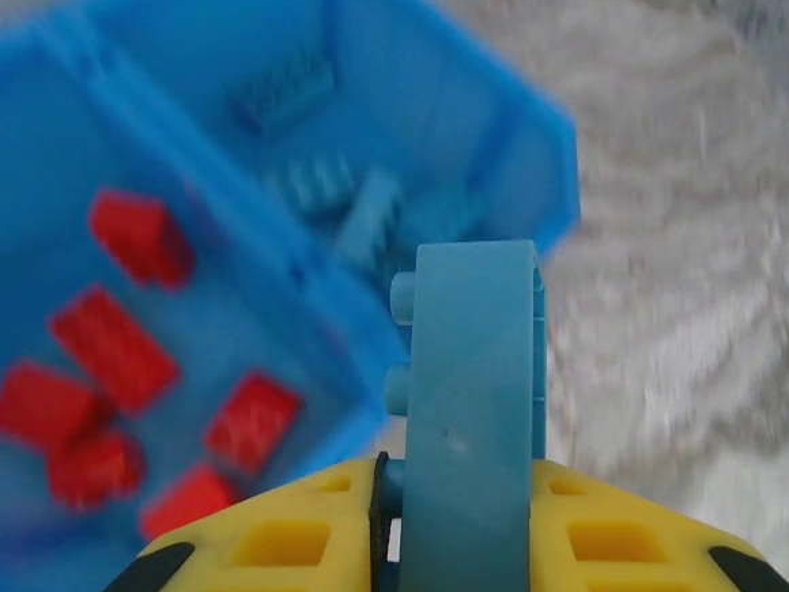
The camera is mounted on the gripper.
If paper is unrolled rightward across the image from beyond both, which of the red lego near (95, 330) or the light blue lego near (297, 82) vanishes under it first?
=> The red lego.
Is the list [the red lego near (95, 330), the light blue lego near (297, 82)] already sorted by image x from largest to smallest, with x growing rightward?
=> No.
If the camera swivels sideways, in which direction, right or left, does the blue bin near (119, 79) get centred before it is lost?
=> Left.
